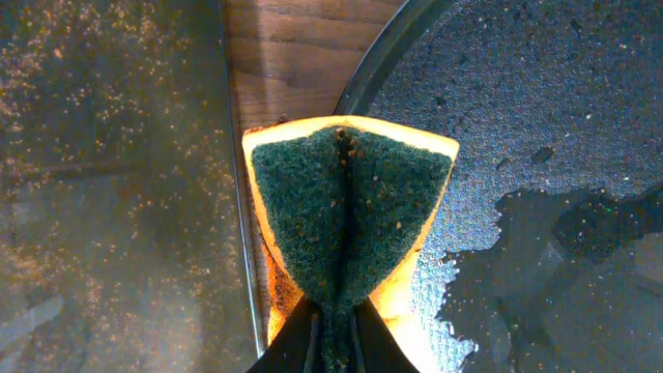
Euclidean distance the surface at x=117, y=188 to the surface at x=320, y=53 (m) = 0.127
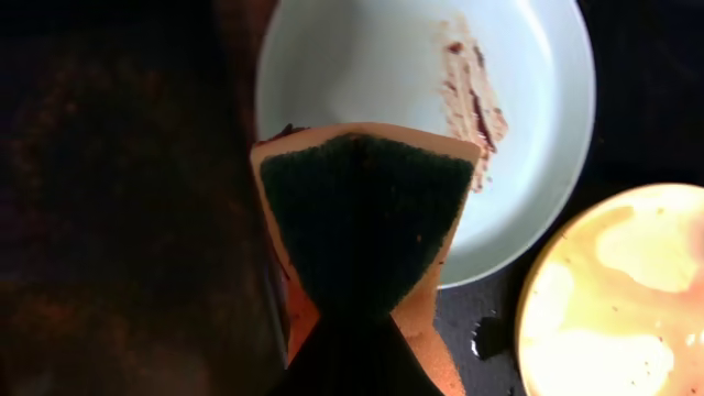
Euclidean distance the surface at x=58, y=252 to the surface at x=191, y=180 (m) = 0.083
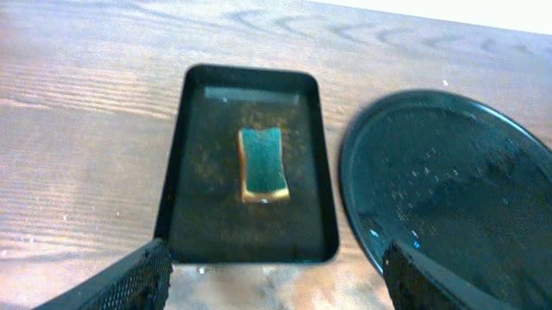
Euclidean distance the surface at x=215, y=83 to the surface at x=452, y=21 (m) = 0.550
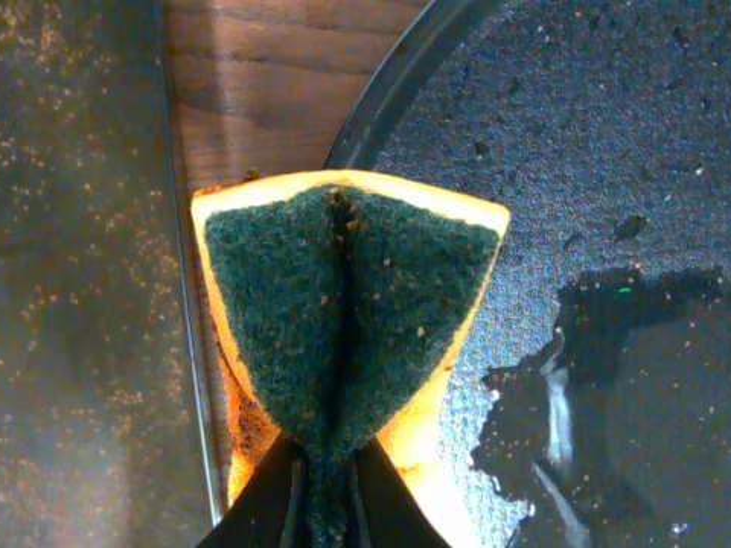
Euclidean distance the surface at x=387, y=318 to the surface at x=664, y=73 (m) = 0.161
